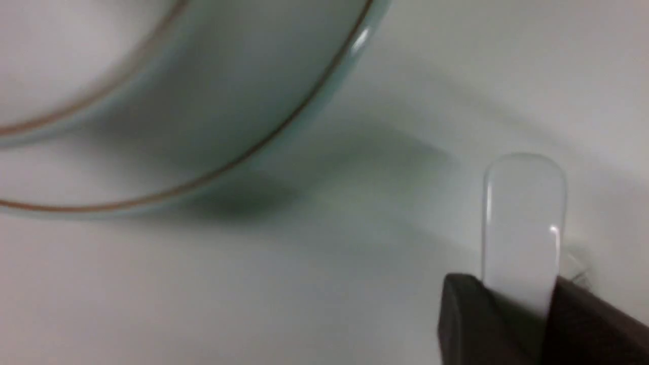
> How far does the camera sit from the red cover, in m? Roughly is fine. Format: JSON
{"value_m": null}
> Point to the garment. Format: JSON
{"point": null}
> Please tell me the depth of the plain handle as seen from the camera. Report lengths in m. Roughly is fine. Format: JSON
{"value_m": 0.10}
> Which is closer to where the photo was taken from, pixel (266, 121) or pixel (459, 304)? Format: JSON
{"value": "pixel (459, 304)"}
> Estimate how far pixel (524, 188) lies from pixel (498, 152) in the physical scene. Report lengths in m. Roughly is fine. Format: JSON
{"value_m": 0.05}
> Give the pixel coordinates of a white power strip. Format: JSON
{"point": null}
